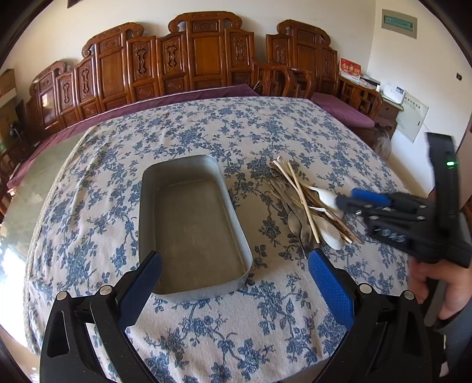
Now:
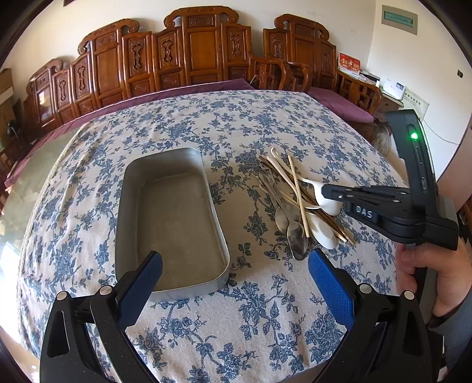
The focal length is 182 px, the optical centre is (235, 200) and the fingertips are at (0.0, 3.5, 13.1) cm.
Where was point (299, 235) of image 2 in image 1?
[309, 237]
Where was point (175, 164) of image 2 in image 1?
[191, 170]
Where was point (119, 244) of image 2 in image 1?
[140, 247]
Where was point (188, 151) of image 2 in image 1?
[204, 158]
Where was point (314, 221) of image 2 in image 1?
[323, 224]
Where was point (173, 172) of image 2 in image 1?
[187, 178]
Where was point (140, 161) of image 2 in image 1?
[156, 167]
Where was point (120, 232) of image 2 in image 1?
[140, 236]
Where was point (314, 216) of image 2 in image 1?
[322, 219]
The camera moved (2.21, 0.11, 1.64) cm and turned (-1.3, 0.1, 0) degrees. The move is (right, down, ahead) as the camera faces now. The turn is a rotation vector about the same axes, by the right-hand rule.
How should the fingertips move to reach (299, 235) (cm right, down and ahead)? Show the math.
In image 1: (309, 237)
Lens distortion: small
With the camera's turn undone = (309, 237) rotated by (1.3, -0.1, 0) degrees = (308, 233)
Disparity in x = 308 - 299 = 9 px, too small to triangulate
Depth: about 23.6 cm
Right of the camera: about 8.8 cm
Down from the camera: about 4.9 cm
From the fingertips = (right, down, depth) - fingertips = (8.8, 4.9, 23.6) - (0.0, 3.5, 13.1) = (8.8, 1.4, 10.5) cm
Between the fingers? no
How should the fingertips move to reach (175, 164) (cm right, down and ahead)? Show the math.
In image 1: (191, 170)
Lens distortion: too large to triangulate
Depth: about 28.6 cm
Right of the camera: about -9.9 cm
Down from the camera: about -6.0 cm
From the fingertips = (right, down, depth) - fingertips = (-9.9, -6.0, 28.6) - (0.0, 3.5, 13.1) = (-9.9, -9.5, 15.5) cm
Between the fingers? no
